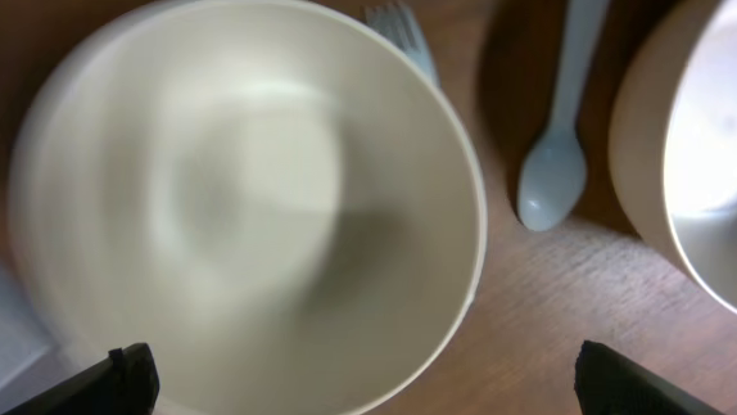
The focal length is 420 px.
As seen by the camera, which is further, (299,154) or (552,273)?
(552,273)

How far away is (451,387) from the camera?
0.25 metres

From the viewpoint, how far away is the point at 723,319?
0.25 metres

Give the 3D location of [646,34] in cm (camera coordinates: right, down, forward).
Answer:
(13.8, -8.6, 21.1)

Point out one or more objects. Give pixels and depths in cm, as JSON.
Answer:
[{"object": "pale spoon", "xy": [563, 126], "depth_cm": 21.4}, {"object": "fork", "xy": [401, 31], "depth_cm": 20.3}]

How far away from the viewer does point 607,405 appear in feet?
0.28

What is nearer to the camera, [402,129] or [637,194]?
[637,194]

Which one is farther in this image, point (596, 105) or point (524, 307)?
point (524, 307)

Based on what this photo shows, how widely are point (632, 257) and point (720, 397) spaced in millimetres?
118

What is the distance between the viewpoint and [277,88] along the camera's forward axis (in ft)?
0.67

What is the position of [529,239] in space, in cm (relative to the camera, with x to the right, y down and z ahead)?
(8.9, 1.8, 23.2)

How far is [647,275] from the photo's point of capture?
0.24m

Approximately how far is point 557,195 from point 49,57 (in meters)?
0.26

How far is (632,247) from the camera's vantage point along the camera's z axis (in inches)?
9.34

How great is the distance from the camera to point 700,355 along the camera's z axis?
0.839 ft

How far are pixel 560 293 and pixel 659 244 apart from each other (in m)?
0.07

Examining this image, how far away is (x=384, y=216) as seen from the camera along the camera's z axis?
0.731 ft

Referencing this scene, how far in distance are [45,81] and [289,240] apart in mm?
142
